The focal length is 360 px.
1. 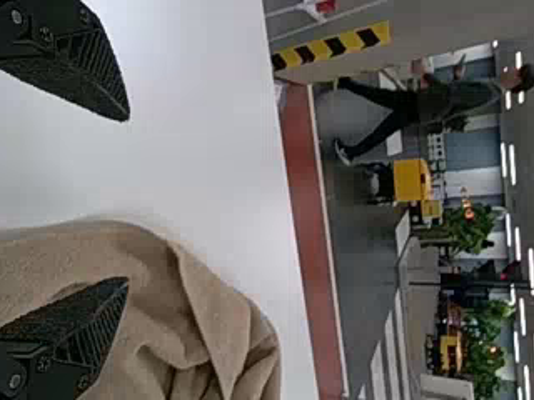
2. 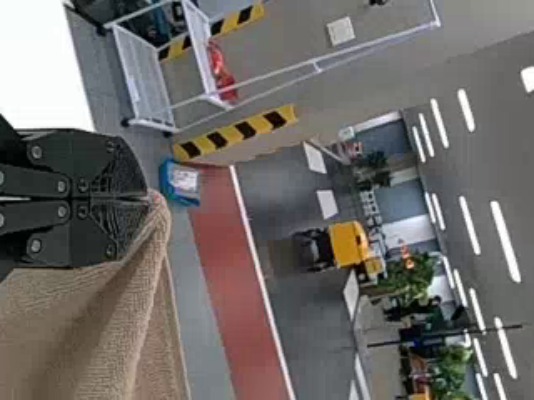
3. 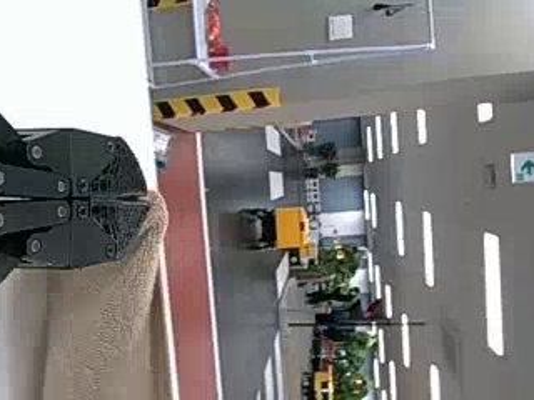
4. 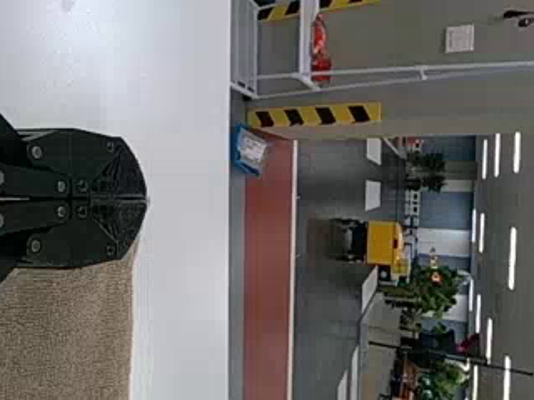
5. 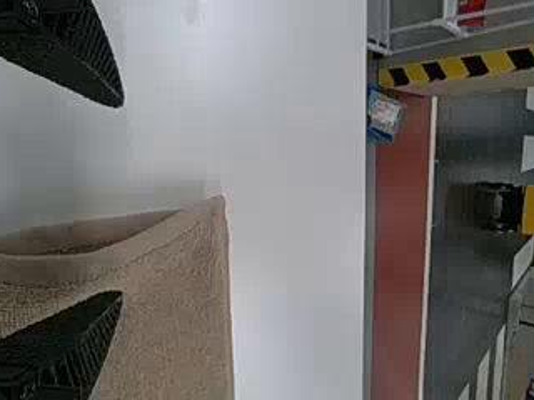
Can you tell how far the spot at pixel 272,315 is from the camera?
0.351m
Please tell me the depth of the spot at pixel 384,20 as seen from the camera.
1.878m
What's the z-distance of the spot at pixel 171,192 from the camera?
0.261m
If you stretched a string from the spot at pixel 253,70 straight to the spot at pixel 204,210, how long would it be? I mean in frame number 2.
0.983m
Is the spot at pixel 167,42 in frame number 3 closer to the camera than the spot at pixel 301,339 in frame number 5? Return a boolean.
false
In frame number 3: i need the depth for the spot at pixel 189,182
2.850m
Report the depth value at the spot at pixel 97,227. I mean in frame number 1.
0.285m
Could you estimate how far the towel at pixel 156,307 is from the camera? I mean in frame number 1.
0.340m
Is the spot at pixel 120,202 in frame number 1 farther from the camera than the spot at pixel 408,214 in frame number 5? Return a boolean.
false
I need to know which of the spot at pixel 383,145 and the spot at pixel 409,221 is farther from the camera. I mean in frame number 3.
the spot at pixel 383,145
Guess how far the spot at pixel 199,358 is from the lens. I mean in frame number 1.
0.341m
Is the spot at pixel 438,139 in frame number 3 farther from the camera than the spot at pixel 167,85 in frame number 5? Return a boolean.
true
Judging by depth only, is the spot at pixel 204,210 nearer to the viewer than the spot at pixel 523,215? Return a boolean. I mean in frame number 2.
true
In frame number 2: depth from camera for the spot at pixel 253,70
2.075m
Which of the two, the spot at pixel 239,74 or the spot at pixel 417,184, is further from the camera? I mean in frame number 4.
the spot at pixel 417,184
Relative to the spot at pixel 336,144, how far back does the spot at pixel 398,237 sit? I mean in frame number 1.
2.832m
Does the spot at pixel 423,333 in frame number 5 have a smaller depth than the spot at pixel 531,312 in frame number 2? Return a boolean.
true
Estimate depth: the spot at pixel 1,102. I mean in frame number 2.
0.387m
